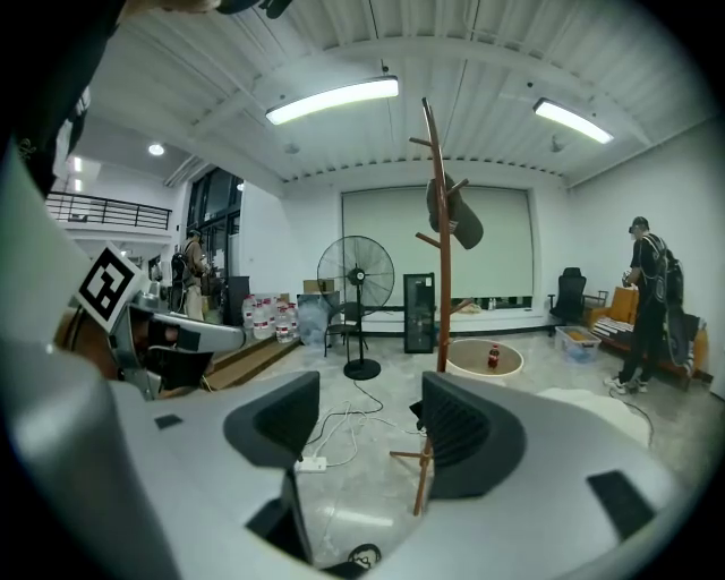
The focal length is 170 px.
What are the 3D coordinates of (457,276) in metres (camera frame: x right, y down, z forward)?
(1.485, -0.201, 2.700)

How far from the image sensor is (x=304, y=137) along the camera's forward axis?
175.3cm

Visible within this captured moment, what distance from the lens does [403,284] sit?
2.105 m

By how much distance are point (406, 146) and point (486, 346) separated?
2761mm

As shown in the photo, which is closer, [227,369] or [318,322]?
[227,369]

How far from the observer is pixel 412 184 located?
8.611ft

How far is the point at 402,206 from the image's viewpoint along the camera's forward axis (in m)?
2.783

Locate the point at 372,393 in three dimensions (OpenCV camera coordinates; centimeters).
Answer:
(2.6, 94.9, 140.3)

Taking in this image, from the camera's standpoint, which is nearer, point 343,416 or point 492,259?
point 343,416

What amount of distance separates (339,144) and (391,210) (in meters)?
1.353

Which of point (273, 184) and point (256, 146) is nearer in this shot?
point (256, 146)

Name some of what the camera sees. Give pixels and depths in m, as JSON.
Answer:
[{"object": "dark folded umbrella", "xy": [453, 215], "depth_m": 0.498}]

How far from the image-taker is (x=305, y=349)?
2351 millimetres

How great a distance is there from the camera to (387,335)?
110.01 inches

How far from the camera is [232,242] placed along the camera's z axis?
3.739m

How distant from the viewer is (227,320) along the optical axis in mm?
2361

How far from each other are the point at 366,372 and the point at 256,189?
13.801ft

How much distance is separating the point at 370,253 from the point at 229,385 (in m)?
1.907
